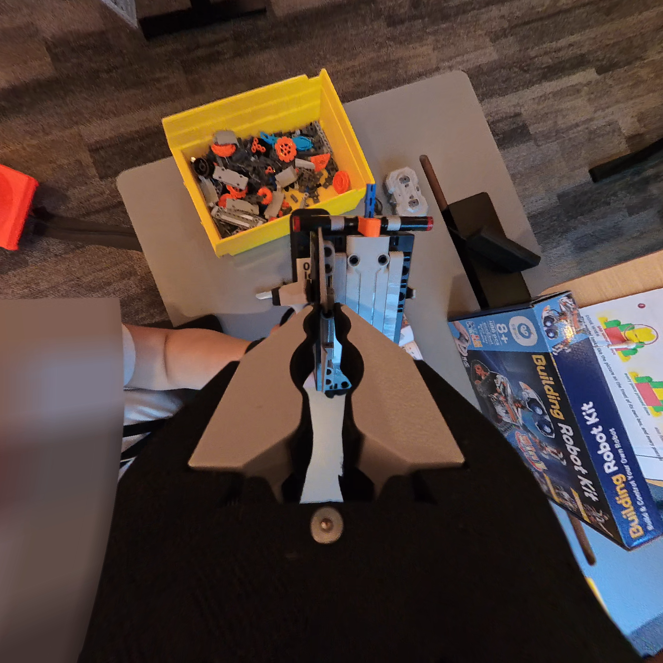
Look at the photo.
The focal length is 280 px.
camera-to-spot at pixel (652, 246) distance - 1440mm
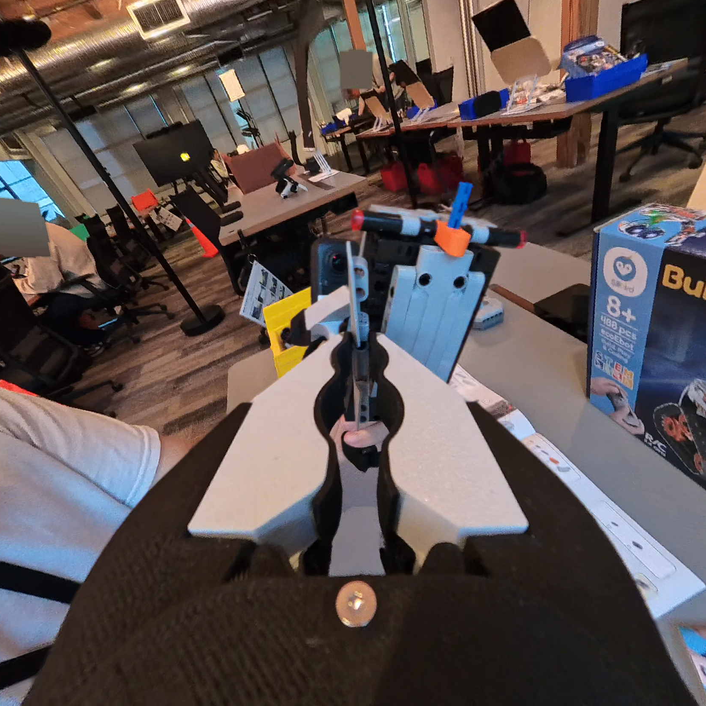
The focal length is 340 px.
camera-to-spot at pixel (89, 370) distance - 3092mm
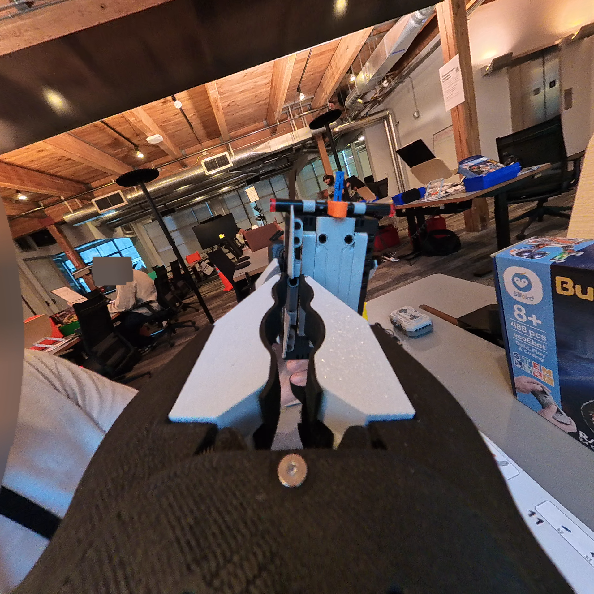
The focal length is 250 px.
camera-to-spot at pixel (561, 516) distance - 239mm
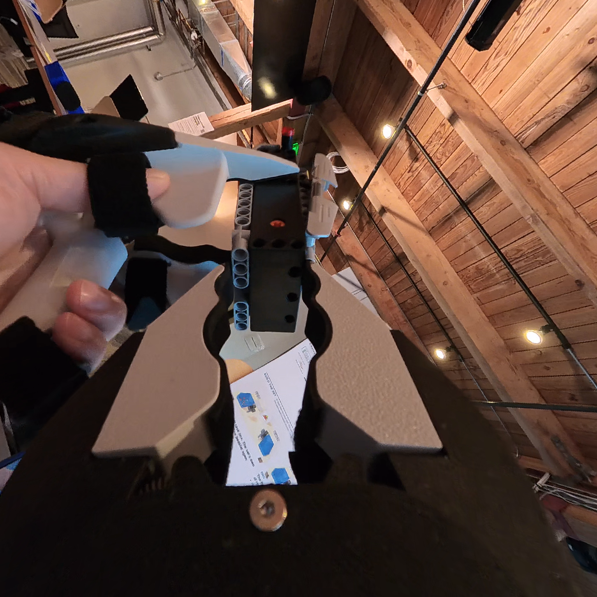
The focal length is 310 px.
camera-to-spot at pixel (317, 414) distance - 72mm
